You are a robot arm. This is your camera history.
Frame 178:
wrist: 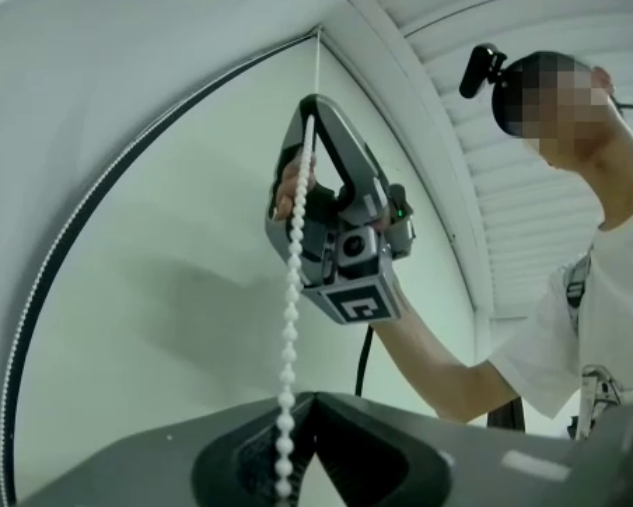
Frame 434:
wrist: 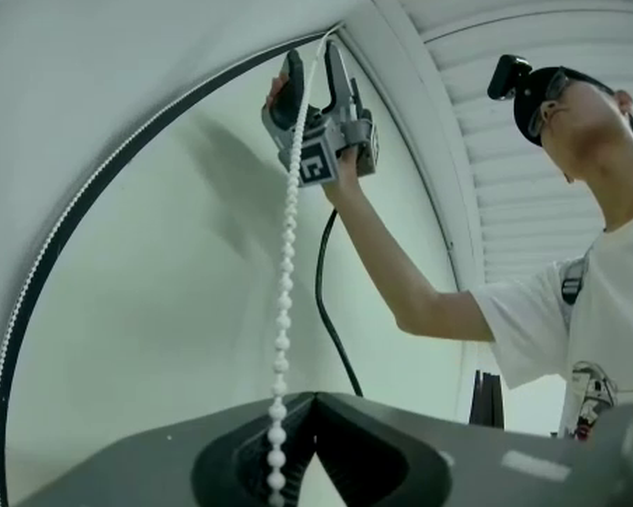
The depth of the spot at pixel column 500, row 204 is 1420 millimeters.
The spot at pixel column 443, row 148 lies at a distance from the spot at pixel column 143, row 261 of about 1502 millimeters.
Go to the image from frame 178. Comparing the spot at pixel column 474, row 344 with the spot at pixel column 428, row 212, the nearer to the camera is the spot at pixel column 428, row 212.
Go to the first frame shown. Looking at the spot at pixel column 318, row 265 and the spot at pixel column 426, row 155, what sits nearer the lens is the spot at pixel column 318, row 265.
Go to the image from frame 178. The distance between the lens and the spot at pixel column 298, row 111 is 153 millimeters.
